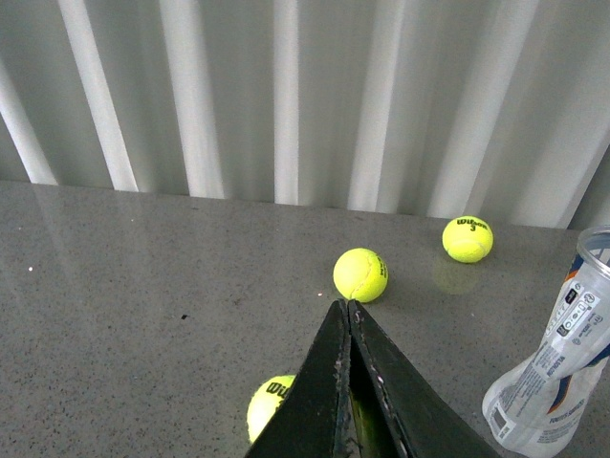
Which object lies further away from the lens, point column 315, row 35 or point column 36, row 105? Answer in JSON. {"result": "point column 36, row 105"}
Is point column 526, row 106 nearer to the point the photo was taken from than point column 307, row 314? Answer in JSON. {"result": false}
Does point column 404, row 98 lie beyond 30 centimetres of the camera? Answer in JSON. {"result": true}
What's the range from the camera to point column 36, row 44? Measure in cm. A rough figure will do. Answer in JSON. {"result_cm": 59}
